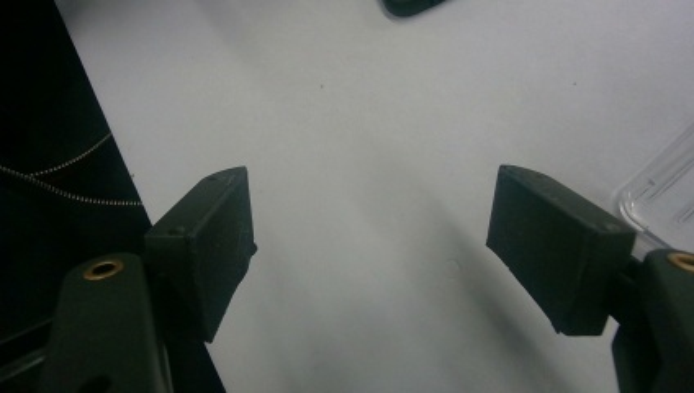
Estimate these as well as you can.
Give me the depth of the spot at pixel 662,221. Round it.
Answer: 12cm
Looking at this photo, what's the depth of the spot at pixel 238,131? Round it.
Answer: 19cm
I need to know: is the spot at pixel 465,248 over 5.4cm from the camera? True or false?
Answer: true
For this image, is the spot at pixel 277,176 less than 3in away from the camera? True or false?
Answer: false
